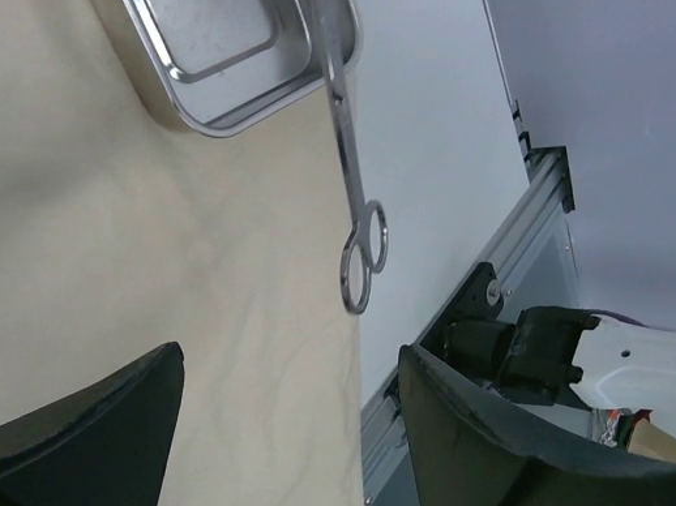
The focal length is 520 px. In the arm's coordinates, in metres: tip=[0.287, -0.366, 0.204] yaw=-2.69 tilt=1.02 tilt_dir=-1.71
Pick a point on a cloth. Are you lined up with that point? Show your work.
Cloth: at (72, 235)
Spot straight below the gripper: (83, 298)
Offset right in the image ≈ -0.005 m
Offset up in the image ≈ 0.035 m
Image right, in the arm's axes = (cos(yaw), sin(yaw)) = (cos(-2.69), sin(-2.69)) = (-0.900, -0.436)
Image up, in the arm's axes = (-sin(yaw), cos(yaw)) = (0.436, -0.900)
Move = offset right × image right + offset up × image up = -0.005 × (-0.900, -0.436) + 0.035 × (0.436, -0.900) = (0.020, -0.029) m
Target = tip + move = (0.287, -0.366) + (0.020, -0.029) = (0.307, -0.395) m
Distance to move = √(0.020² + (-0.029)²) = 0.035 m
Lined up (within 0.02 m)? 0.035 ≥ 0.02, so no
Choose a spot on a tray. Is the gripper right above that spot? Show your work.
Tray: at (217, 52)
Spot straight below the gripper: (83, 298)
Offset right in the image ≈ 0.084 m
Offset up in the image ≈ 0.150 m
Image right, in the arm's axes = (cos(yaw), sin(yaw)) = (cos(-2.69), sin(-2.69)) = (-0.900, -0.436)
Image up, in the arm's axes = (-sin(yaw), cos(yaw)) = (0.436, -0.900)
Move = offset right × image right + offset up × image up = 0.084 × (-0.900, -0.436) + 0.150 × (0.436, -0.900) = (-0.010, -0.172) m
Target = tip + move = (0.287, -0.366) + (-0.010, -0.172) = (0.277, -0.538) m
Distance to move = √((-0.010)² + (-0.172)²) = 0.172 m
Lined up (within 0.02 m)? 0.172 ≥ 0.02, so no
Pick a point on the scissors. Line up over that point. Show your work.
Scissors: at (325, 7)
Spot straight below the gripper: (83, 298)
Offset right in the image ≈ 0.155 m
Offset up in the image ≈ 0.192 m
Image right, in the arm's axes = (cos(yaw), sin(yaw)) = (cos(-2.69), sin(-2.69)) = (-0.900, -0.436)
Image up, in the arm's axes = (-sin(yaw), cos(yaw)) = (0.436, -0.900)
Move = offset right × image right + offset up × image up = 0.155 × (-0.900, -0.436) + 0.192 × (0.436, -0.900) = (-0.056, -0.240) m
Target = tip + move = (0.287, -0.366) + (-0.056, -0.240) = (0.231, -0.606) m
Distance to move = √((-0.056)² + (-0.240)²) = 0.246 m
Lined up before the move (within 0.02 m)? 0.246 ≥ 0.02, so no
